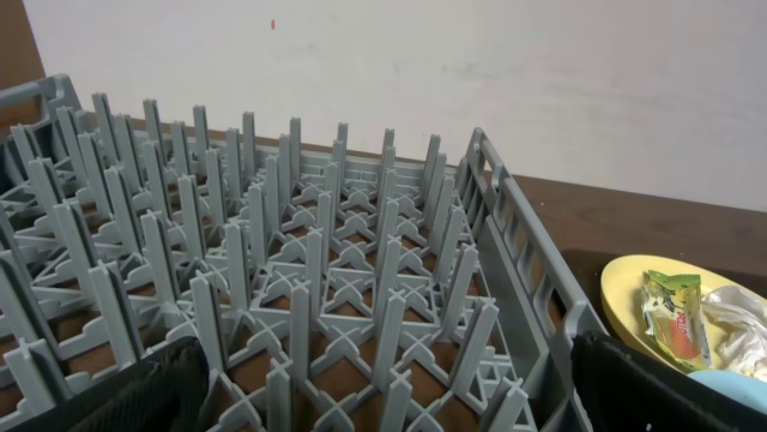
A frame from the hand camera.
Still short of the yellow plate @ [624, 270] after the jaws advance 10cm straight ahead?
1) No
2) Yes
2
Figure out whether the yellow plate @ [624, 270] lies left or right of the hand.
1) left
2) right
2
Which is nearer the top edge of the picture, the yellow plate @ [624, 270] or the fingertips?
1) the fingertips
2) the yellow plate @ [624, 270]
2
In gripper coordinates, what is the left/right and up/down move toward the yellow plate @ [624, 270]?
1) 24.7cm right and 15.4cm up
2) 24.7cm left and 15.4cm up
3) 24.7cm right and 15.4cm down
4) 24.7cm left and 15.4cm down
3
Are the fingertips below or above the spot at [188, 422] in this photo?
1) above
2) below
1
